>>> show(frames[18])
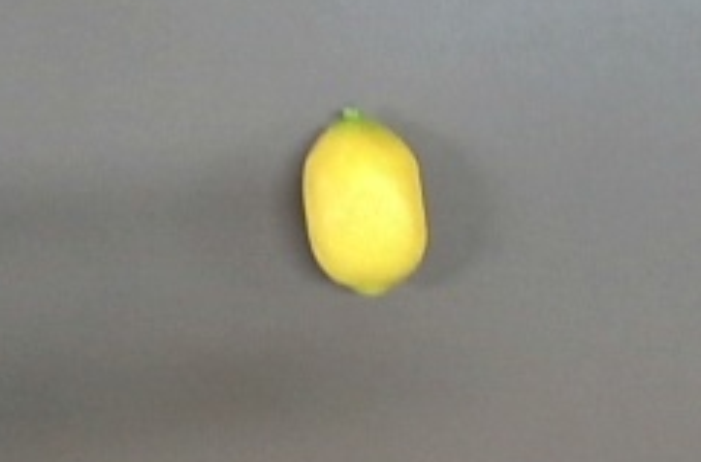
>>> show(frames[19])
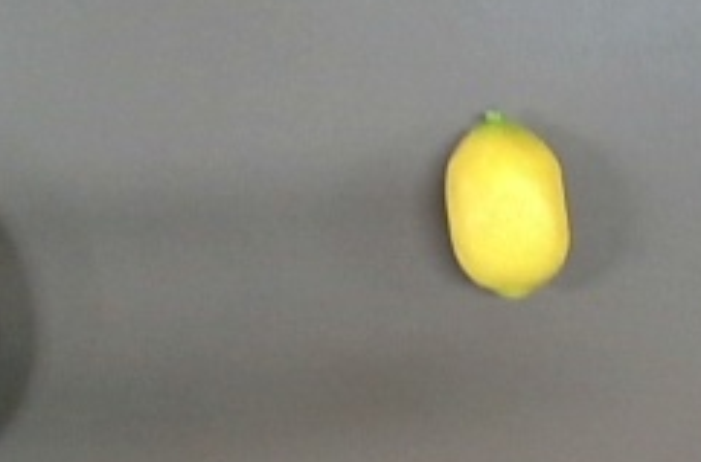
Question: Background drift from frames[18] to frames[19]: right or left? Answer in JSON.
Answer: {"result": "right"}

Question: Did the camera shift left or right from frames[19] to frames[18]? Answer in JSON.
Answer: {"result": "right"}

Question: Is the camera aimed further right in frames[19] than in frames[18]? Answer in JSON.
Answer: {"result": "no"}

